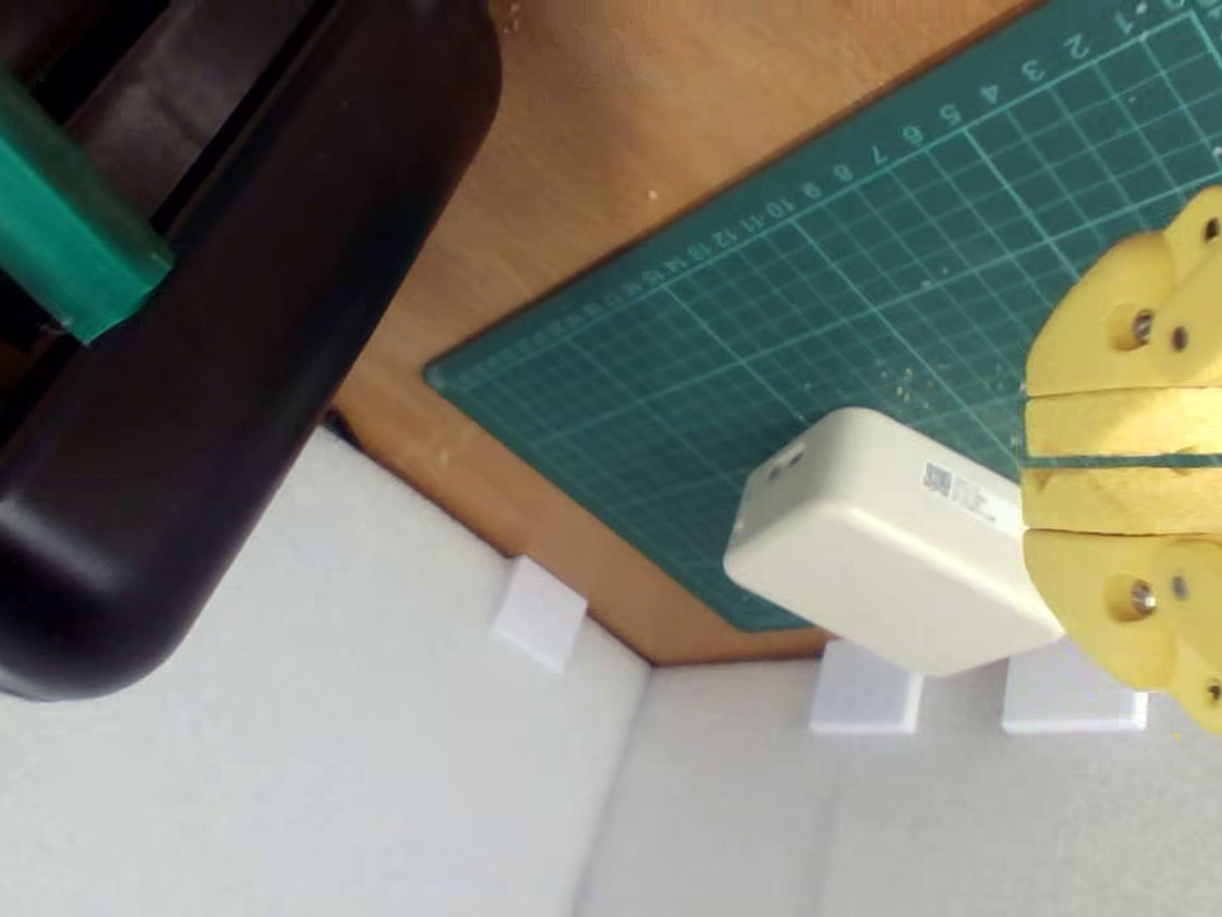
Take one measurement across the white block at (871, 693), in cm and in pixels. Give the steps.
True size ≈ 6.8 cm
Opposite edges: (817, 684), (919, 701)
Size in the image = √((919 - 817)² + (701 - 684)²) = 103 px
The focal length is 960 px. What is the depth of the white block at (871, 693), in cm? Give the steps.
Depth = focal length × true size / size in the image = 960 × 6.8 / 103 = 63.4 cm
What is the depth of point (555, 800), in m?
0.74
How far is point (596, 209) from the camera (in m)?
0.43
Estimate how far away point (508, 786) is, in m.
0.71
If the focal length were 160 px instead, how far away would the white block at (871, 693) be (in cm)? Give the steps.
Depth = focal length × true size / size in the image = 160 × 6.8 / 103 = 10.6 cm
